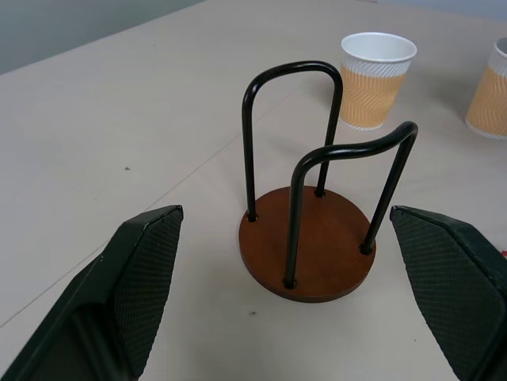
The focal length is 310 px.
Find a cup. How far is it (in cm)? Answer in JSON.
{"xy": [375, 65], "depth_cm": 29.6}
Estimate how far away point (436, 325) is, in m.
0.08
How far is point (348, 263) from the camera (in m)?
0.23
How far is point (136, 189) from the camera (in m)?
0.30
